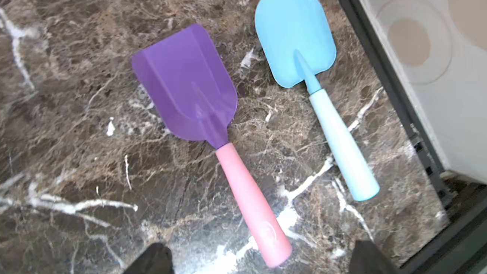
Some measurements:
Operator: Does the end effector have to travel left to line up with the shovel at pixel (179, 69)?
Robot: yep
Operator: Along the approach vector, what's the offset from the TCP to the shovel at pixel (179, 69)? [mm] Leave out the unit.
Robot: 141
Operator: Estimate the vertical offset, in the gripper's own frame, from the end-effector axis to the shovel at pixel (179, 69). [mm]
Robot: 24 up
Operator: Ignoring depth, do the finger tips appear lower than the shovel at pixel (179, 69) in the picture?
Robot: yep
